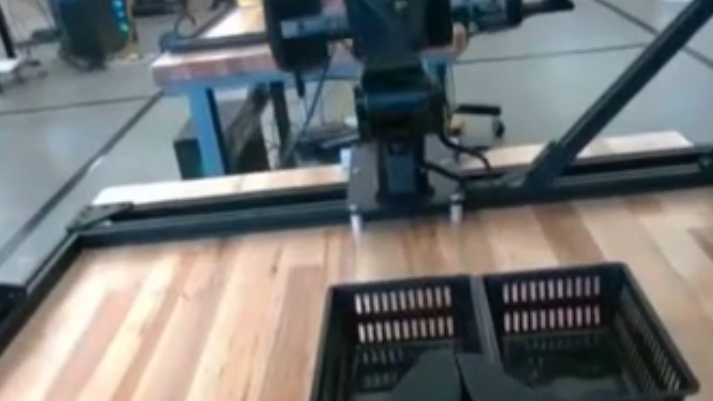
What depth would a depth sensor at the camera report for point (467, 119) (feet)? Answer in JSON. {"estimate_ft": 11.1}
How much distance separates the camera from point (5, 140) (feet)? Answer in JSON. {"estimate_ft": 13.6}
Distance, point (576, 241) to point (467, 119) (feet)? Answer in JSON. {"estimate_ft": 9.2}
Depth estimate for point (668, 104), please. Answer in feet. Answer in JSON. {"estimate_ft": 9.2}
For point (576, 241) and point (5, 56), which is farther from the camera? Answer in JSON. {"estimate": "point (5, 56)"}
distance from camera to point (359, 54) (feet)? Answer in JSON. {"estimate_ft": 1.7}
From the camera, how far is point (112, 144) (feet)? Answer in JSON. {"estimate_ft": 12.3}
